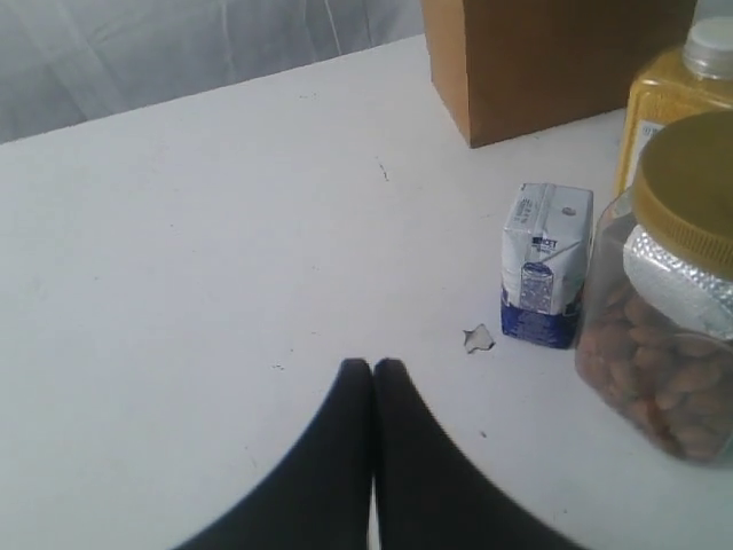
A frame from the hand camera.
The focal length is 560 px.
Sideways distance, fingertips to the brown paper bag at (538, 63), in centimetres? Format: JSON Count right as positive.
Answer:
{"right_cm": 14.0}
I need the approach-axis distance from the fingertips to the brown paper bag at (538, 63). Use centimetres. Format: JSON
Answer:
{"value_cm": 38.6}
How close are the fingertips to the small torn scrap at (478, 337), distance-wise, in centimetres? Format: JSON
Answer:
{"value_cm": 27.7}
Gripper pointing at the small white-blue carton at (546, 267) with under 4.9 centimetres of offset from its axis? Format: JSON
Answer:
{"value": false}
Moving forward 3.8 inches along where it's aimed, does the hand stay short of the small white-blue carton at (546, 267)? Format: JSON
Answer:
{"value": true}
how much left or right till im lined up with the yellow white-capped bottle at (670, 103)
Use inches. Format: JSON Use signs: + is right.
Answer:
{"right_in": 7.2}
